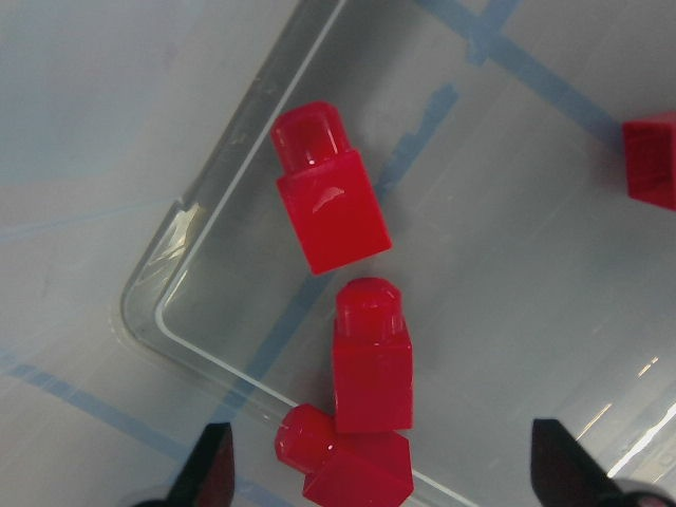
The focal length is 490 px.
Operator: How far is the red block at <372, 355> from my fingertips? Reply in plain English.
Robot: The red block at <372, 355> is located 36 millimeters from the end effector's fingertips.
